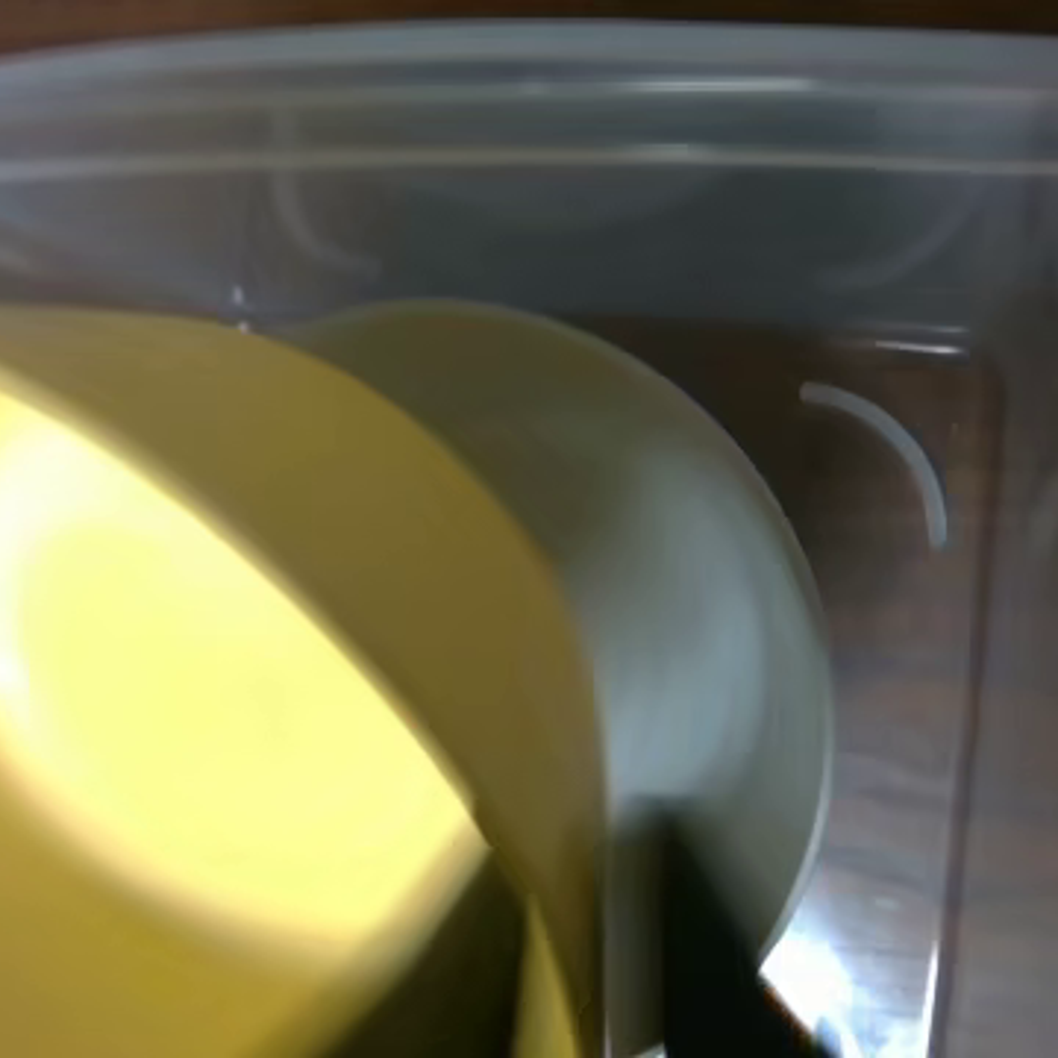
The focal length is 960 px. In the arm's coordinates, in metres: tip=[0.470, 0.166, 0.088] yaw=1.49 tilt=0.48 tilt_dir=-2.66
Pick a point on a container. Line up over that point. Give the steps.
Container: at (977, 254)
Going straight down, the gripper lands at: (716, 691)
Error right in the picture ≈ 0.047 m
Error up in the picture ≈ 0.082 m
Picture right, in the arm's axes = (cos(yaw), sin(yaw)) = (cos(1.49), sin(1.49)) = (0.081, 0.997)
Picture up, in the arm's axes = (-sin(yaw), cos(yaw)) = (-0.997, 0.081)
Move = error right × picture right + error up × picture up = 0.047 × (0.081, 0.997) + 0.082 × (-0.997, 0.081) = (-0.078, 0.054) m
Target = tip + move = (0.470, 0.166) + (-0.078, 0.054) = (0.392, 0.220) m
Distance to move = √((-0.078)² + 0.054²) = 0.095 m
Lined up already (within 0.02 m)? 0.095 ≥ 0.02, so no
